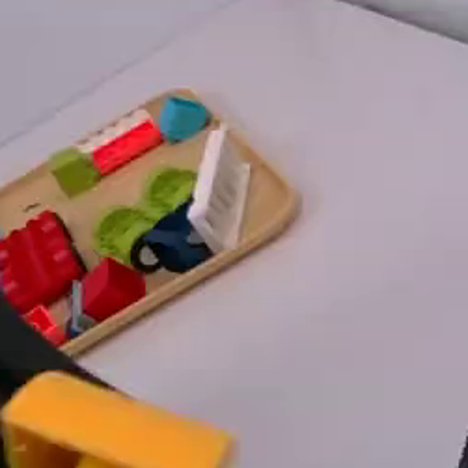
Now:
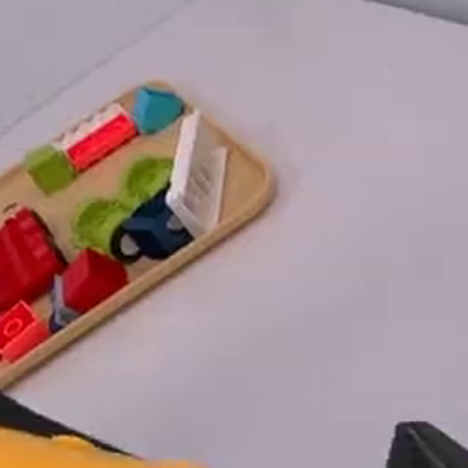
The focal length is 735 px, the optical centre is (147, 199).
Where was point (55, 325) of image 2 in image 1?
[72, 331]
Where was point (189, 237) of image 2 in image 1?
[208, 253]
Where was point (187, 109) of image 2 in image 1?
[213, 121]
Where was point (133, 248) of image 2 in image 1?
[152, 260]
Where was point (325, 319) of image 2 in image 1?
[339, 346]
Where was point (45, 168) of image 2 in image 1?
[69, 170]
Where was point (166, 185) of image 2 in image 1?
[189, 199]
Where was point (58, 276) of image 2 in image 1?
[77, 282]
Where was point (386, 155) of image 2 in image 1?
[409, 183]
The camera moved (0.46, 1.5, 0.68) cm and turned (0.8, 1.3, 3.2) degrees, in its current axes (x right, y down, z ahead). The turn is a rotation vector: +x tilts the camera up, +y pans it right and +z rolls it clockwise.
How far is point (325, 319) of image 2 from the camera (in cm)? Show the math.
Same point in image 1: (339, 346)
Lens distortion: small
Without the rotation = (339, 346) rotated by (-0.8, -1.3, -3.2) degrees = (330, 345)
Parallax in y = 345 − 319 = 26 px
Pixels from centre = 345 − 199 = 146 px
Depth = (focal length × move down − pixels from centre × move ahead) / parallax = (735 × 1.5 − 146 × 0.68) / 26 = (1102.5 − 99.28) / 26 = 1003.22 / 26 = 38.6 cm
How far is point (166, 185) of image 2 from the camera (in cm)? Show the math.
Same point in image 1: (189, 199)
Lens distortion: small
Without the rotation = (189, 199) rotated by (-0.8, -1.3, -3.2) degrees = (173, 207)
Parallax in y = 207 − 185 = 22 px
Pixels from centre = 207 − 199 = 8 px
Depth = (focal length × move down − pixels from centre × move ahead) / parallax = (735 × 1.5 − 8 × 0.68) / 22 = (1102.5 − 5.44) / 22 = 1097.06 / 22 = 49.9 cm
